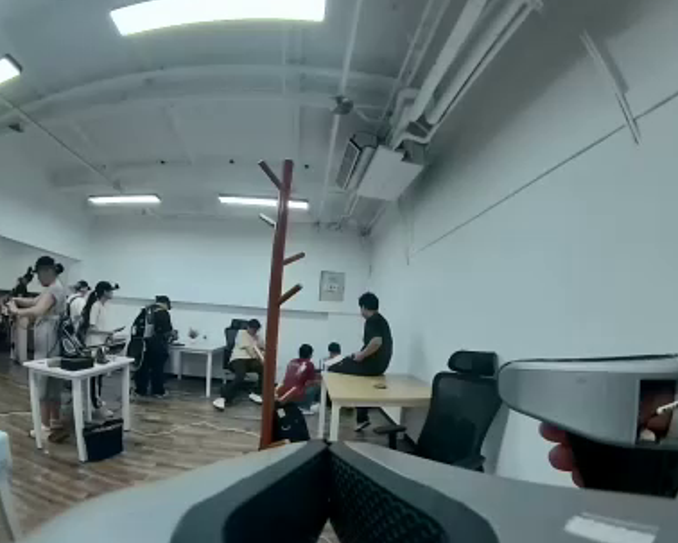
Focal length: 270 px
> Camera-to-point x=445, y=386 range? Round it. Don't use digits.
six feet
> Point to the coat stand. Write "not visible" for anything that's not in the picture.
x=277, y=305
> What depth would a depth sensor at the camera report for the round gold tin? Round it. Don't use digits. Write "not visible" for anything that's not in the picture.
not visible
